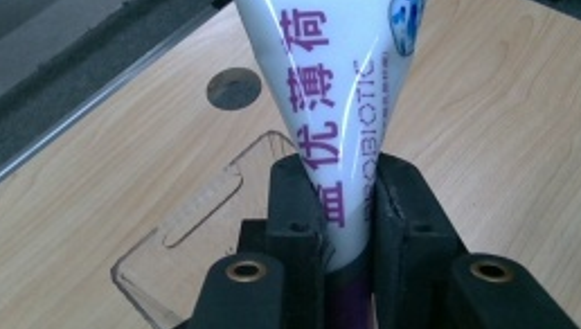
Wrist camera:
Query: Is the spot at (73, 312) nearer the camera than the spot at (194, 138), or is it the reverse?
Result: Going with the spot at (73, 312).
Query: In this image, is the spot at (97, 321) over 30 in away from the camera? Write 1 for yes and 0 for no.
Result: 0
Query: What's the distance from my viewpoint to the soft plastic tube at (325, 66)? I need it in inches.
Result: Estimated at 3.3 in.
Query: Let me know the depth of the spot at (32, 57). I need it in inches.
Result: Around 54.4 in.
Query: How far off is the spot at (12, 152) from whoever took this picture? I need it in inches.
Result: It's about 48.1 in away.
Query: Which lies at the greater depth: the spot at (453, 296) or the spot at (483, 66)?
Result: The more distant is the spot at (483, 66).
